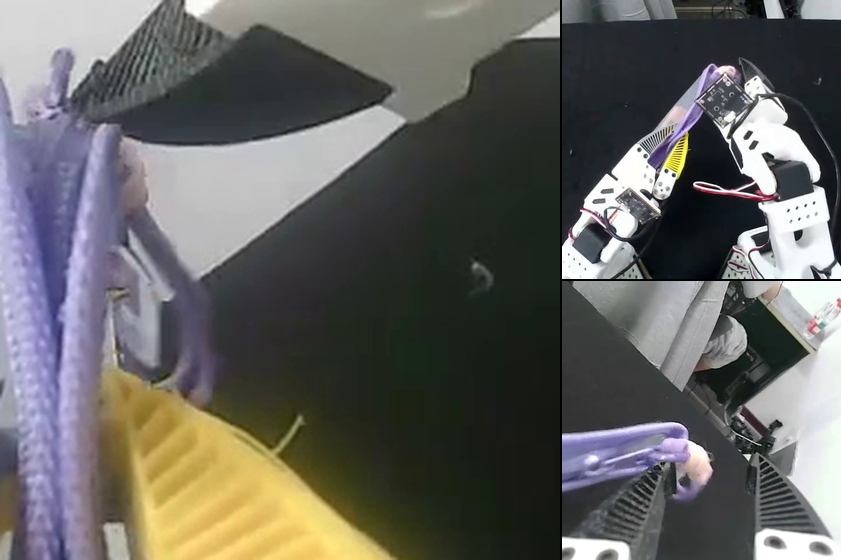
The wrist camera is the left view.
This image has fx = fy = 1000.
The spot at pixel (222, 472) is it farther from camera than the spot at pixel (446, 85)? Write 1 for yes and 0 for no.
0
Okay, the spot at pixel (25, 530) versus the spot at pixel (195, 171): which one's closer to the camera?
spot at pixel (25, 530)
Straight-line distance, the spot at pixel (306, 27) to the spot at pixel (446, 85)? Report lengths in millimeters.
24
